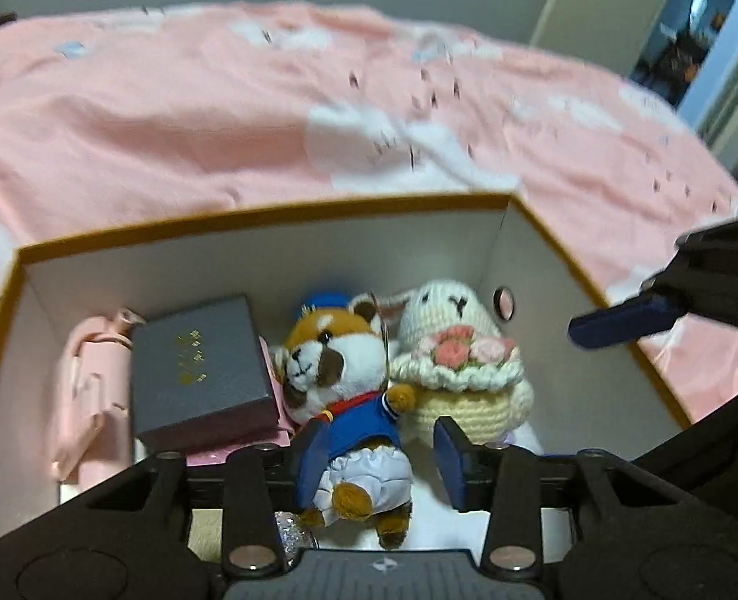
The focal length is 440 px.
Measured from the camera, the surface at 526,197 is 43 cm away.
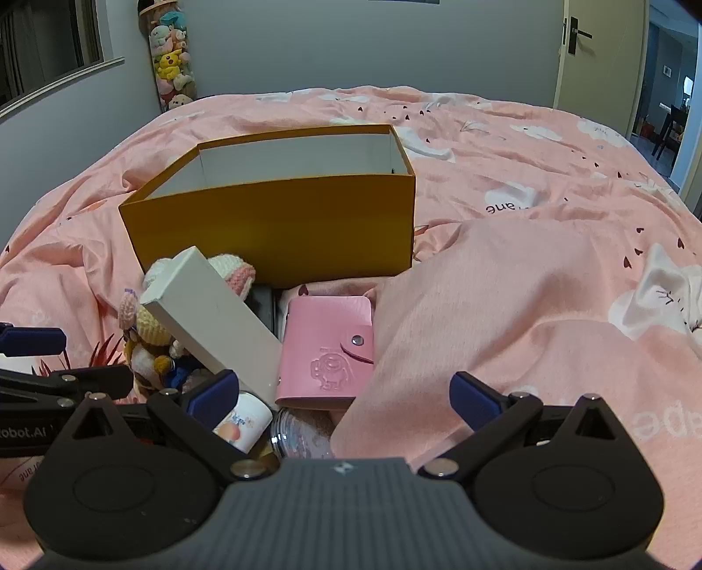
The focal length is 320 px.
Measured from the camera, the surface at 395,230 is 29 cm away.
